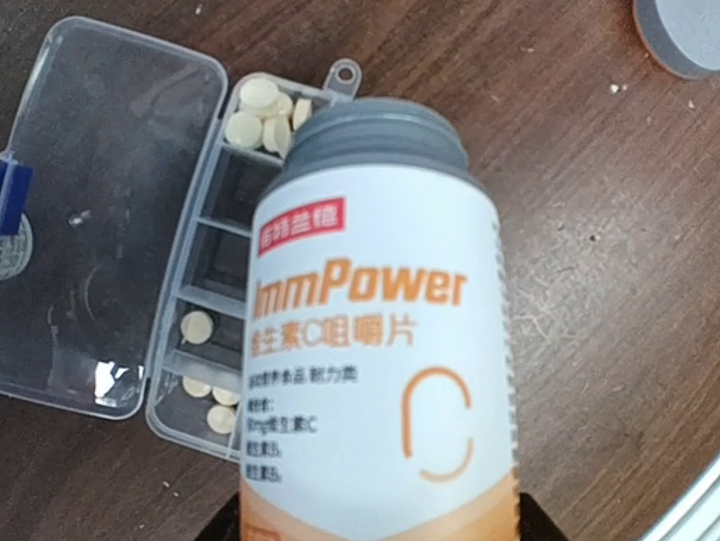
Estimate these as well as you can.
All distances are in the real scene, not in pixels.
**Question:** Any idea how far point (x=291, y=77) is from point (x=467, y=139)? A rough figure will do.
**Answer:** 7 cm

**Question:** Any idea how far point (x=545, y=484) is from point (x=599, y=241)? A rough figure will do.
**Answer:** 11 cm

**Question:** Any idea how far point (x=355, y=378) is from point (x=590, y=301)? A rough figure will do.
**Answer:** 14 cm

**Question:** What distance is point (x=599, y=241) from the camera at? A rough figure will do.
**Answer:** 17 cm

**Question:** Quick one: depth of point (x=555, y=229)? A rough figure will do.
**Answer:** 17 cm

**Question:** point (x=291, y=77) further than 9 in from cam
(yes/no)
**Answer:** No

